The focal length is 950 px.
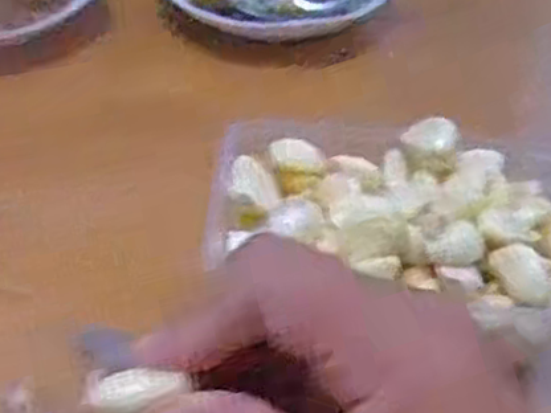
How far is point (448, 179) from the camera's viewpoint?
0.423 m

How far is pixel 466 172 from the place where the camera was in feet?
1.361

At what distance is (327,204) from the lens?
414 mm

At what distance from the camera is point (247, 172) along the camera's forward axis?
412 millimetres

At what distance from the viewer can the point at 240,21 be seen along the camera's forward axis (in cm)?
60.5

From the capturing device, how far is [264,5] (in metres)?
0.610

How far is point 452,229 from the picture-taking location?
1.263ft

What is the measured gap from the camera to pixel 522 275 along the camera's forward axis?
0.381 metres
